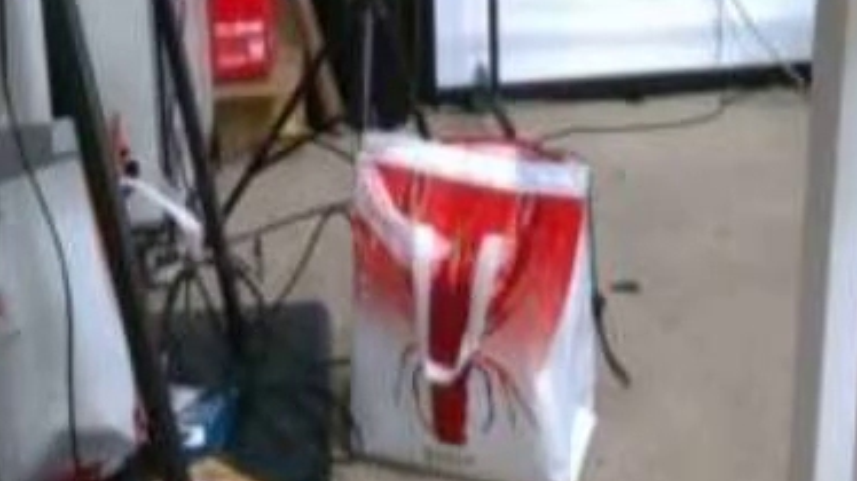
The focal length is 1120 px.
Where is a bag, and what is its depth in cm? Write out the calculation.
Location: (468, 287)
Edge pixels: (354, 316), (590, 316)
Size in the image = 590 - 354 = 236 px
Real size ~ 29.0 cm
Depth = focal length * real size / size in the image = 1120 * 29.0 / 236 = 137.6 cm
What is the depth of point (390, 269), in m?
1.370
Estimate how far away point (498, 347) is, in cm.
131.5
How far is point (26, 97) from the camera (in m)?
1.269
